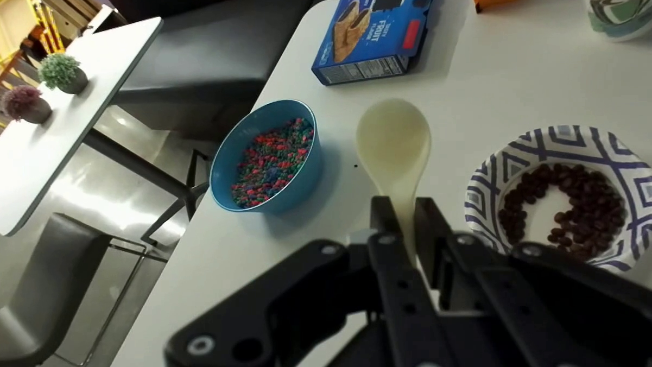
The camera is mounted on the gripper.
[INFO] the spot at pixel (108, 202) z distance from camera: 236 centimeters
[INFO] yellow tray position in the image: no yellow tray visible
[INFO] patterned bowl pixel: (570, 137)
[INFO] estimated depth of the spoon: 19 centimeters
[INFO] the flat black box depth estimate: no flat black box in this image
[INFO] direct distance the spot at pixel (589, 204)–the spot at pixel (448, 20): 33 centimeters
